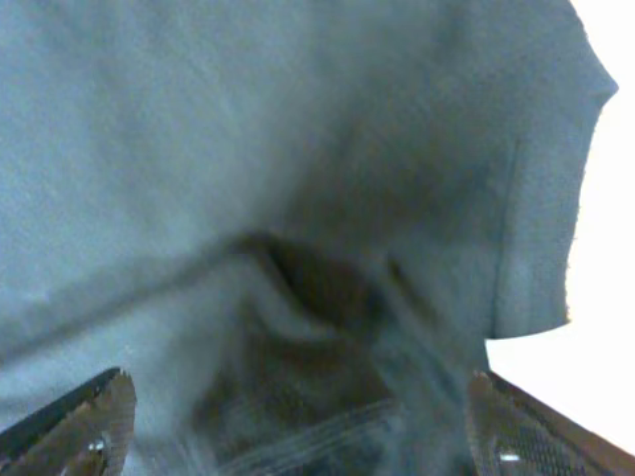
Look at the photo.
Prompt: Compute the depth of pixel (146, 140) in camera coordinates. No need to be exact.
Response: 0.14 m

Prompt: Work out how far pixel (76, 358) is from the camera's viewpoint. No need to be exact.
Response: 0.16 m

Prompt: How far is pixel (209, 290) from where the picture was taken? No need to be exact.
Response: 0.15 m

